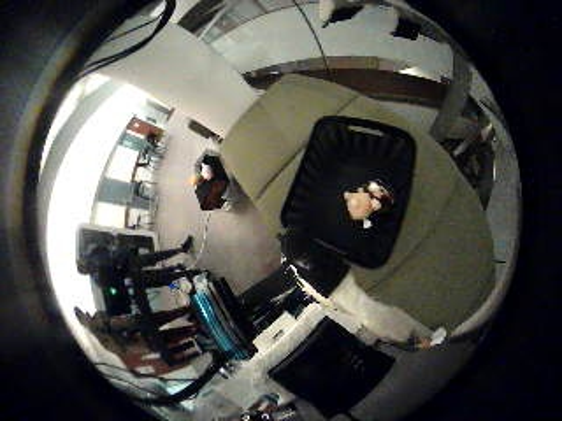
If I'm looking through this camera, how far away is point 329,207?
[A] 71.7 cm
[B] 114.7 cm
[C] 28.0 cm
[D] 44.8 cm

D

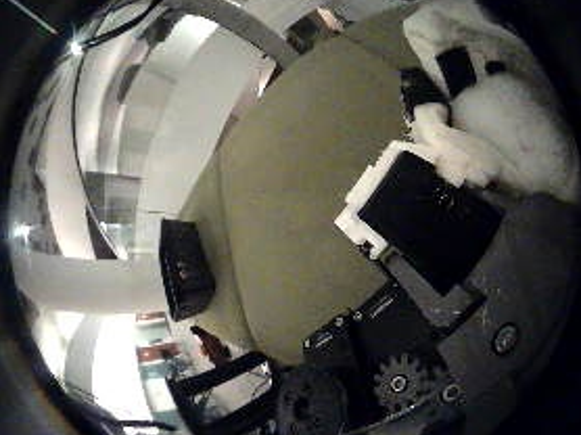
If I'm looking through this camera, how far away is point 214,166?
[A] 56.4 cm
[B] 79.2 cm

A

